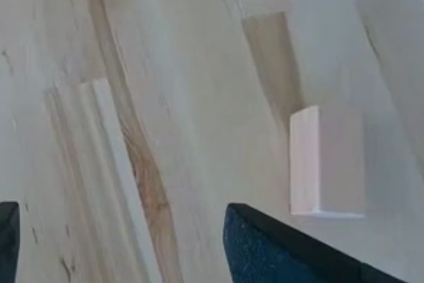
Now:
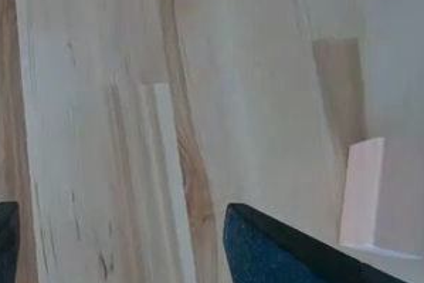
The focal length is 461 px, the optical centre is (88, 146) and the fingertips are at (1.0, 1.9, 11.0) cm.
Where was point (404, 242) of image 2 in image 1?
[349, 203]
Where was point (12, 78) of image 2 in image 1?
out of view
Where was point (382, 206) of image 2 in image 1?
[324, 171]
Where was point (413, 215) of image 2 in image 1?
[354, 176]
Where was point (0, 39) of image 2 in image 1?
out of view
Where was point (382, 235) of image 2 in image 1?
[327, 199]
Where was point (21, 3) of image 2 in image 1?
out of view
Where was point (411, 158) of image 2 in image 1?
[346, 121]
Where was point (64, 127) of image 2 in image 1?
[9, 136]
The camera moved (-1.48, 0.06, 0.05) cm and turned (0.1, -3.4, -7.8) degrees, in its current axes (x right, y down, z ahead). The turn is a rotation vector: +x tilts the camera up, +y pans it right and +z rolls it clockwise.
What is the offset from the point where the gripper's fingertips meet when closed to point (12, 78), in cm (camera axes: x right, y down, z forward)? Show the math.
Match in image 1: out of view, so can't triangulate
Estimated depth ≈ 26.9 cm
Right of the camera = (x − centre x) × depth ÷ focal length = (12 − 88) × 26.9 ÷ 461 = -4.4 cm
Down from the camera = (y − centre y) × depth ÷ focal length = (78 − 146) × 26.9 ÷ 461 = -4.0 cm
Offset = (right, down, depth) − fingertips = (-4.4, -4.0, 26.9) − (1.0, 1.9, 11.0) = (-5.4, -5.9, 15.9) cm
If I closed now, would that point be between the fingertips? no
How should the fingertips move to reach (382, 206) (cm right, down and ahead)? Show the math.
Match in image 1: (324, 171)
Lens distortion: small, but the parallax is too slight for a reliable depth
Estimated depth ≈ 23.6 cm
Right of the camera ≈ 15.2 cm
Down from the camera ≈ 3.1 cm
Offset = (right, down, depth) − fingertips = (15.2, 3.1, 23.6) − (1.0, 1.9, 11.0) = (14.2, 1.2, 12.6) cm
If I closed now, would that point be between the fingertips? no
